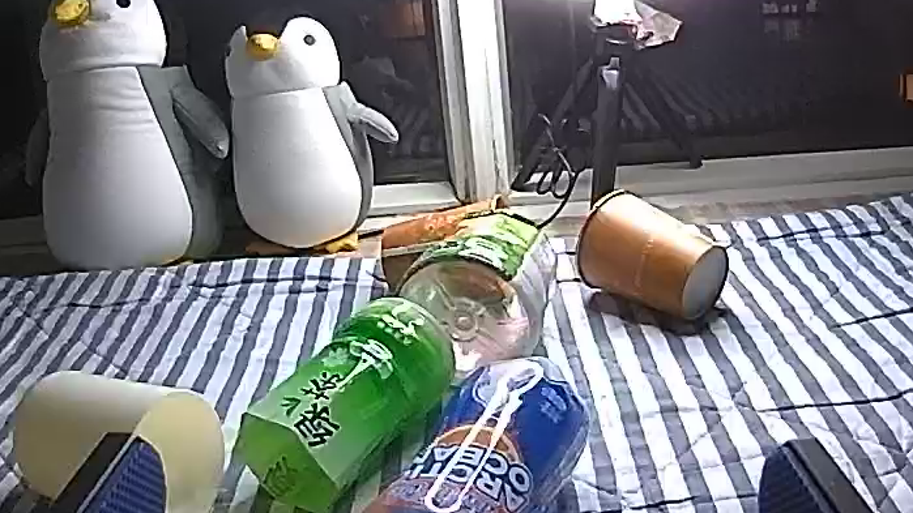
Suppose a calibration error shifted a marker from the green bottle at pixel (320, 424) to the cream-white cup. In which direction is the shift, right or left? left
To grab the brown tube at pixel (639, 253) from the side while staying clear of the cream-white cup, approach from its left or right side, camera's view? right
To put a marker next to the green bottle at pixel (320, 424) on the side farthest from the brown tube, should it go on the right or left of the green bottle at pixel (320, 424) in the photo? left
